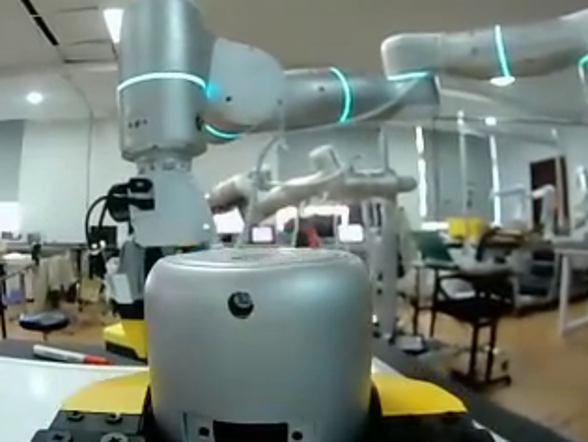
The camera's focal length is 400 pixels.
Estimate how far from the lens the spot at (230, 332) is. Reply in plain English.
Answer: From the lens, the spot at (230, 332) is about 7.1 centimeters away.
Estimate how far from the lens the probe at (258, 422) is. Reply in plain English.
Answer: From the lens, the probe at (258, 422) is about 7.0 centimeters away.
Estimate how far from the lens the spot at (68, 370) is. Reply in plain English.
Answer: From the lens, the spot at (68, 370) is about 45.4 centimeters away.
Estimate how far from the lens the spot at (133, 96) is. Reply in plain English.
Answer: From the lens, the spot at (133, 96) is about 36.4 centimeters away.
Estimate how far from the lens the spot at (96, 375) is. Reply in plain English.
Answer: From the lens, the spot at (96, 375) is about 45.1 centimeters away.
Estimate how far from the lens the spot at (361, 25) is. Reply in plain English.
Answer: From the lens, the spot at (361, 25) is about 302.9 centimeters away.
